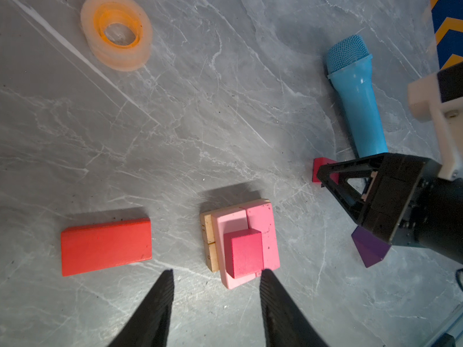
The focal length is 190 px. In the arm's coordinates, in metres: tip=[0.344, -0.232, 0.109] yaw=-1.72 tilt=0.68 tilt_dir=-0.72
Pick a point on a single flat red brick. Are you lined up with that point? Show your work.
Single flat red brick: pixel (106, 246)
Where the gripper would land, going straight down: (174, 238)
Offset right in the picture ≈ -0.054 m
Offset up in the picture ≈ 0.003 m
Picture right, in the arm's axes = (cos(yaw), sin(yaw)) = (cos(-1.72), sin(-1.72)) = (-0.149, -0.989)
Picture up, in the arm's axes = (-sin(yaw), cos(yaw)) = (0.989, -0.149)
Move = offset right * picture right + offset up * picture up = -0.054 * (-0.149, -0.989) + 0.003 * (0.989, -0.149) = (0.011, 0.053) m
New position = tip + move = (0.344, -0.232) + (0.011, 0.053) = (0.355, -0.179) m
Length of the move = sqrt(0.011^2 + 0.053^2) = 0.054 m
Lined up (within 0.02 m)? 0.054 >= 0.02, so no
